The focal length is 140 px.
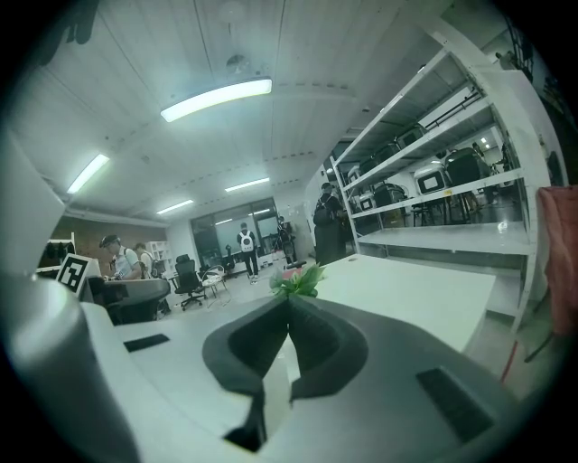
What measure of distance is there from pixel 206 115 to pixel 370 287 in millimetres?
2445

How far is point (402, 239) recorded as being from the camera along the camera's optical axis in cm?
120.3

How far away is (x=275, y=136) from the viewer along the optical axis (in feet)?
7.441

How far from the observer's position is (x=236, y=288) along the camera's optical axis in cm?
308.6

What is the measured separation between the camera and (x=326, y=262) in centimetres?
128.0

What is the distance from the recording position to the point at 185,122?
4.251ft

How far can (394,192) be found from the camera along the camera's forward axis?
126.2cm

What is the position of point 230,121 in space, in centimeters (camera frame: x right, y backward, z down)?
(-86.5, -161.8, -163.7)

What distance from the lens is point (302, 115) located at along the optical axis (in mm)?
1862

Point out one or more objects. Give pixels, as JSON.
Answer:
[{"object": "plant", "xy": [298, 280]}]

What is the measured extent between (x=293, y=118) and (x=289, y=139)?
592 millimetres

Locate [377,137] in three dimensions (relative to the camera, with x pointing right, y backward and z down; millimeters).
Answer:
(1034, -1230, -1084)

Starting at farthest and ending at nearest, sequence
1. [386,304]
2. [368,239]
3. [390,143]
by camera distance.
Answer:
[368,239] → [390,143] → [386,304]

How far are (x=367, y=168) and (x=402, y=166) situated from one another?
428 millimetres

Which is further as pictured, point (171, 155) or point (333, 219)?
point (171, 155)

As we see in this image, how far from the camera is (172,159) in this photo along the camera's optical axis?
6.095 feet

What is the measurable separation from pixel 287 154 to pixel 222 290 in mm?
3684

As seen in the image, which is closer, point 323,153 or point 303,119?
point 303,119
